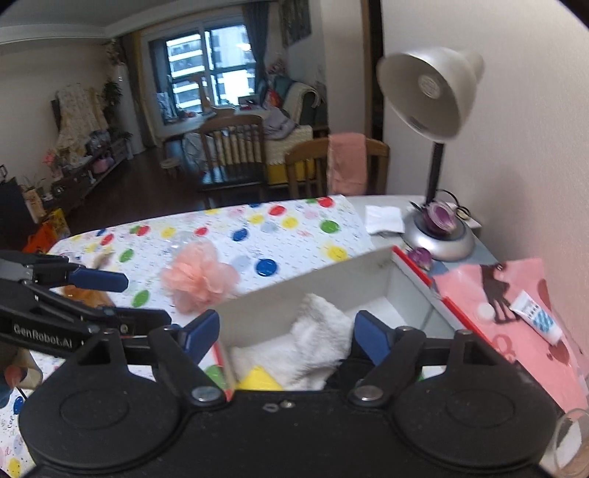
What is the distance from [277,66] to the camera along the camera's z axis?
12.366 feet

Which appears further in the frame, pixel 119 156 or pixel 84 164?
pixel 119 156

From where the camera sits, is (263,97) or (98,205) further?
(263,97)

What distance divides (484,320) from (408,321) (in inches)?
5.26

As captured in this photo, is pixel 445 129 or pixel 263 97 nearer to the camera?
pixel 445 129

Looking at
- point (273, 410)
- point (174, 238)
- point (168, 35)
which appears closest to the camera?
point (273, 410)

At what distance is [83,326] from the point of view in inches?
3.97

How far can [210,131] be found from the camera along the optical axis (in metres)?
1.692

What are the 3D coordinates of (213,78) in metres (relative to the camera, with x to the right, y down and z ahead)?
(-1.313, -2.956, 3.935)

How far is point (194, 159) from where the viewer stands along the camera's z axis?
2.452m

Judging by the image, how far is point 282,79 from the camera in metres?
3.091

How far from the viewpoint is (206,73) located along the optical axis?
3.852m

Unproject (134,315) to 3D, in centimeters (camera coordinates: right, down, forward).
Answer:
(-9.3, 4.0, 14.4)

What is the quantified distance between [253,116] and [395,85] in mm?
1528

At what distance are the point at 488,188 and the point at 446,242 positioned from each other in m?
0.209

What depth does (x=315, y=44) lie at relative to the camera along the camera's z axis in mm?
1728

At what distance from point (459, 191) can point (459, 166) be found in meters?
0.070

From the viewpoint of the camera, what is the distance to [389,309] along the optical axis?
408 millimetres

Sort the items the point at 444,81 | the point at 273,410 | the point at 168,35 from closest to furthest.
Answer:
1. the point at 273,410
2. the point at 444,81
3. the point at 168,35

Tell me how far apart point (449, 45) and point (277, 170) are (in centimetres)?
155.1

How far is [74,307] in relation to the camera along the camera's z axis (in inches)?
4.26

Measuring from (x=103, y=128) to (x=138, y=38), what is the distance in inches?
69.27

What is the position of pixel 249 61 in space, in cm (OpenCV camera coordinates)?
(-69.1, -321.4, 384.8)
